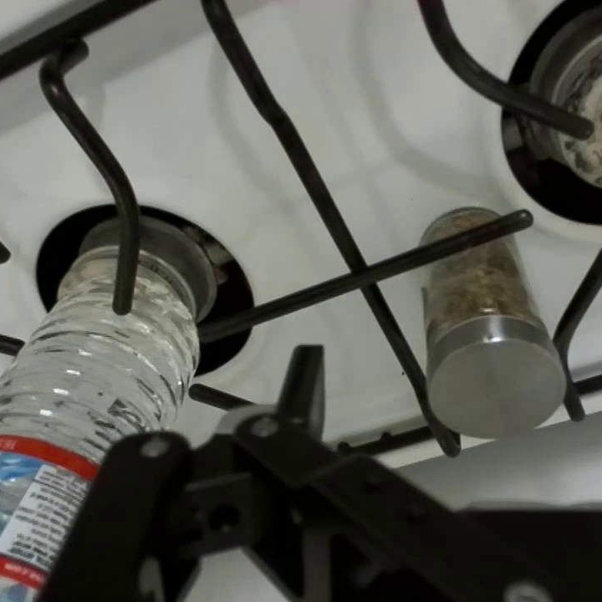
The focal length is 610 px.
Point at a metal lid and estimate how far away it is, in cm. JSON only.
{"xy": [497, 379], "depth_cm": 19.5}
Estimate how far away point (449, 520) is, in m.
0.08
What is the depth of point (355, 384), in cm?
31.7
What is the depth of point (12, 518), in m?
0.16
